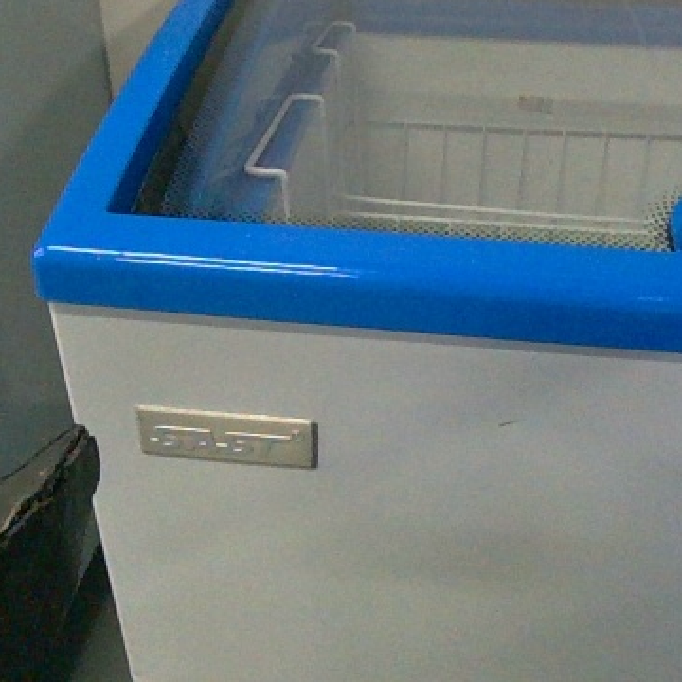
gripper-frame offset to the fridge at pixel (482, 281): Right by 40 millimetres, down by 47 millimetres, forward by 136 millimetres.
